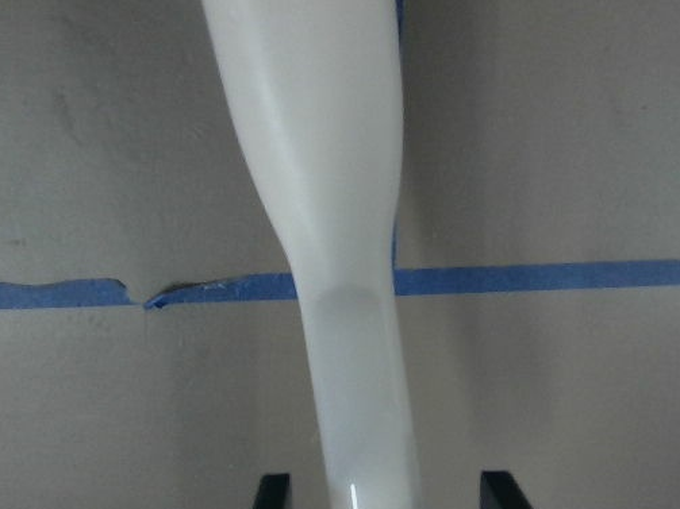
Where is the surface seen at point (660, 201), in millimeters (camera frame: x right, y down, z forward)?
(103, -17, 203)

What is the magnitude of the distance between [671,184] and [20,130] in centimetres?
19.9

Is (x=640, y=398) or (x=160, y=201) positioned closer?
(x=160, y=201)

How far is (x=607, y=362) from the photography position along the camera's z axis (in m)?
0.23

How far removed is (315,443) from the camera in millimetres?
235

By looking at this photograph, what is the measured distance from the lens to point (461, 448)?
0.785 feet

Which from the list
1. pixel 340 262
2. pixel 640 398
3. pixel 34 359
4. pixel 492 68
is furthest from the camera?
pixel 640 398

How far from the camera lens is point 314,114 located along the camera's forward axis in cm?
13.2

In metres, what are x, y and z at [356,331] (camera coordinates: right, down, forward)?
(0.004, 0.018, 0.144)

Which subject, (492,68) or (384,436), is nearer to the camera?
(384,436)

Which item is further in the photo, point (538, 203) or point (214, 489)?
point (214, 489)

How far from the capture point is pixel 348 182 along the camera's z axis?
13.7cm

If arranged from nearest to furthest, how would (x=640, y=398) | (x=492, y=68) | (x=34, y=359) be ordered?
1. (x=492, y=68)
2. (x=34, y=359)
3. (x=640, y=398)

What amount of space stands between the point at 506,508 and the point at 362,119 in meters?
0.09

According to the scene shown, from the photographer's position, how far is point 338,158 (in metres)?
0.14

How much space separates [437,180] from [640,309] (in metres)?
0.09

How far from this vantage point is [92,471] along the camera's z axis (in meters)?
0.23

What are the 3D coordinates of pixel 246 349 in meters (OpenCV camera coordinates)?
(-0.032, 0.033, 0.216)

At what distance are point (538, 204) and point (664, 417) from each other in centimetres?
10.7

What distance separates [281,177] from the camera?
0.454 ft

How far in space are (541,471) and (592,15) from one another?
16.8 cm

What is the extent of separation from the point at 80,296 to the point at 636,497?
23.1cm

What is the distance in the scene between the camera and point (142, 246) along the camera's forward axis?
0.653 feet
